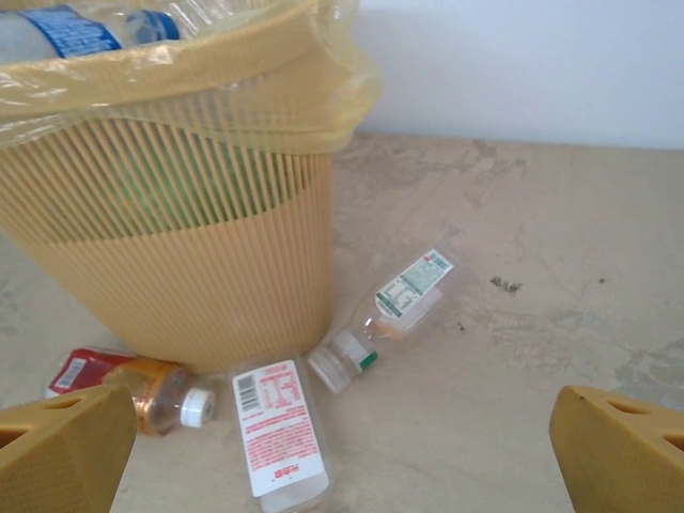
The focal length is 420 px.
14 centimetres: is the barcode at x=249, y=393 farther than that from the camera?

Yes

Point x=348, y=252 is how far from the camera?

48.7 centimetres

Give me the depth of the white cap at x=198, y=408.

33.5 centimetres

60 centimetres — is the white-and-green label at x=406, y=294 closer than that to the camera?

Yes

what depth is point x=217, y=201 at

22.7 centimetres

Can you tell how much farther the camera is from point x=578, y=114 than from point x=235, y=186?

34.9 centimetres

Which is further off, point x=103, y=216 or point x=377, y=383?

Point x=377, y=383

